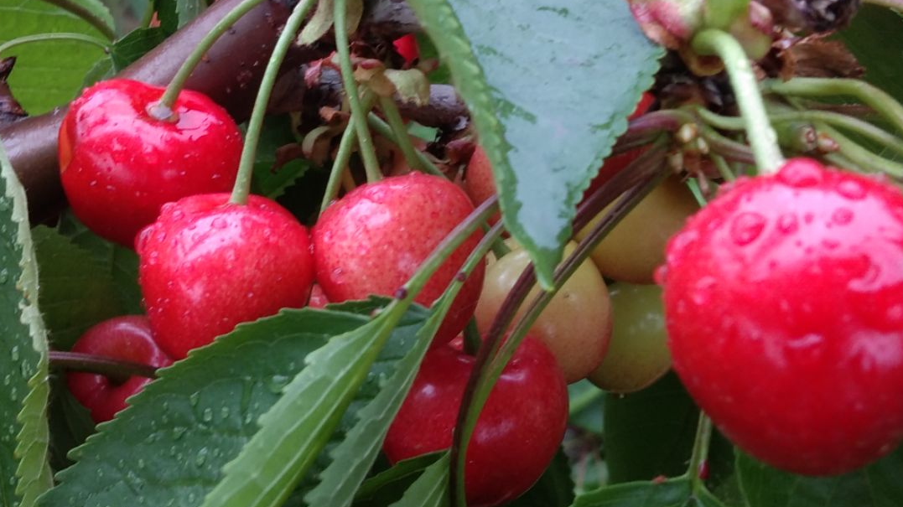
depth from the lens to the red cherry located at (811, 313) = 6 inches.
